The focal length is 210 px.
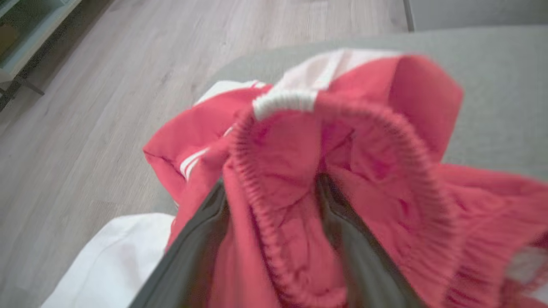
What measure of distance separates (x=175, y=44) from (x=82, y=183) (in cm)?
74.7

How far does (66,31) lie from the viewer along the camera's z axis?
1.438 meters

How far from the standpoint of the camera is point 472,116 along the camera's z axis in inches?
6.19

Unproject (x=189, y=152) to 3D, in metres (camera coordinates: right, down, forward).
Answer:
(-0.073, -0.010, 0.181)

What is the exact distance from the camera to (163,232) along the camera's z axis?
0.499 ft

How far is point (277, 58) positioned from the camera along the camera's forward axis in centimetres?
25.8

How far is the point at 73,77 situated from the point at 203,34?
2.601 feet

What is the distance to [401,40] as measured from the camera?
224 mm

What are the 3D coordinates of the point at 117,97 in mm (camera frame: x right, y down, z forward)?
(-708, -299, 927)

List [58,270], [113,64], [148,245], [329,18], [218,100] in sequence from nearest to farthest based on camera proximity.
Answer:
[148,245] → [218,100] → [58,270] → [329,18] → [113,64]

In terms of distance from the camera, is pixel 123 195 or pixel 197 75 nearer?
pixel 123 195

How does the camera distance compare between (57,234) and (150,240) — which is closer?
(150,240)

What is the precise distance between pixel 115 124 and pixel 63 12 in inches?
38.14

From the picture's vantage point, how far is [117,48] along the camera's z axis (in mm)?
1127

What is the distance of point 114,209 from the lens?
0.678 meters

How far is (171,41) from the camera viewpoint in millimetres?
1036

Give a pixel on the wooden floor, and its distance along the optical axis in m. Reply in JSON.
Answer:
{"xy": [86, 106], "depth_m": 0.955}

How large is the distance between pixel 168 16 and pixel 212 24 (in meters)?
0.367
